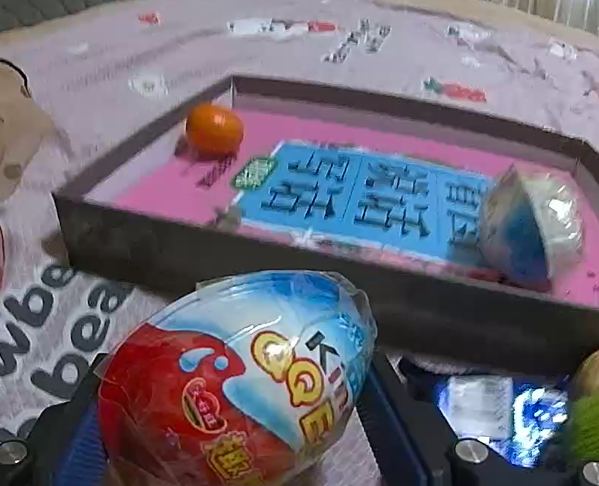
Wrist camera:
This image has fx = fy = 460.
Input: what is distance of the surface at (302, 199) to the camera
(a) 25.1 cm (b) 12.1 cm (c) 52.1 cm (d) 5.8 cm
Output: (a) 25.1 cm
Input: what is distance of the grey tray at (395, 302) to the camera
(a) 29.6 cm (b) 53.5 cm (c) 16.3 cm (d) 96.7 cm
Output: (c) 16.3 cm
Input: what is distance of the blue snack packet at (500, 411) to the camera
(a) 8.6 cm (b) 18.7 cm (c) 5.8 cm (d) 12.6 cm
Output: (d) 12.6 cm
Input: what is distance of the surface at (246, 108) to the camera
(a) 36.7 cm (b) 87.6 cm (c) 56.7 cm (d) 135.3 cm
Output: (a) 36.7 cm
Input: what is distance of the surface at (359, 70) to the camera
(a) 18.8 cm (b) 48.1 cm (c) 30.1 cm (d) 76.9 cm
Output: (b) 48.1 cm
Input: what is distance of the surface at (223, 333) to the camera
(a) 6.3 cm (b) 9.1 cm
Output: (b) 9.1 cm
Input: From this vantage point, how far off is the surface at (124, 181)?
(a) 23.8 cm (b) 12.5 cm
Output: (a) 23.8 cm
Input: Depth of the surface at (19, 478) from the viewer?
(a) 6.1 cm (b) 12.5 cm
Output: (a) 6.1 cm
